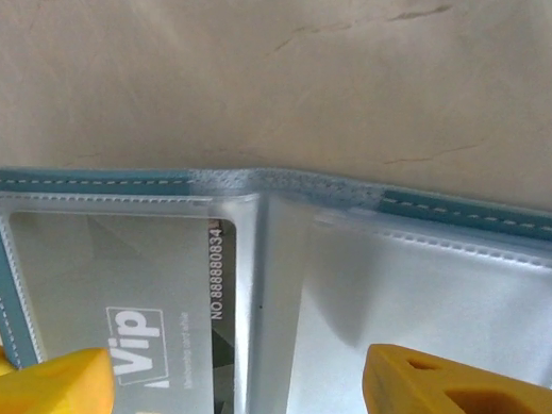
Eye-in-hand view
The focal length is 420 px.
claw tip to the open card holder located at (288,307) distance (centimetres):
2
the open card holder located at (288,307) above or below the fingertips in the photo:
above
